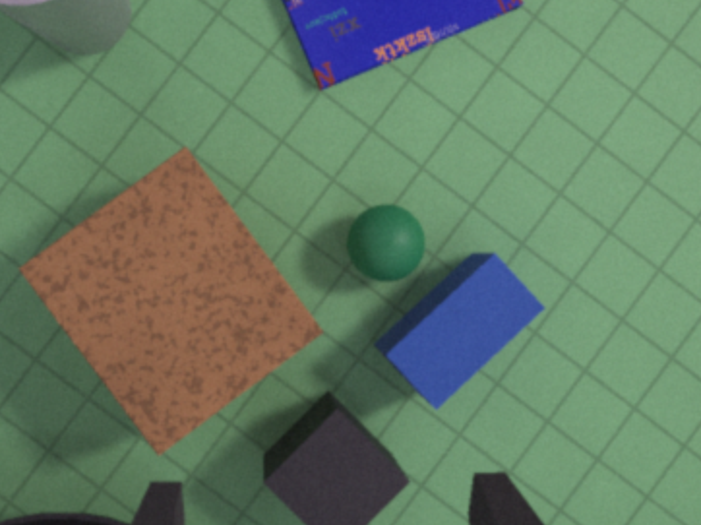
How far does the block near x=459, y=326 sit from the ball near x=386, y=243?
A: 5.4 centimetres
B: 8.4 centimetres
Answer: A
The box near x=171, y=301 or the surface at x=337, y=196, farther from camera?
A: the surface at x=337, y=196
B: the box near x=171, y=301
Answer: A
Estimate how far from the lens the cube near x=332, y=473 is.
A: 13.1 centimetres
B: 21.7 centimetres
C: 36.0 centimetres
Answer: C
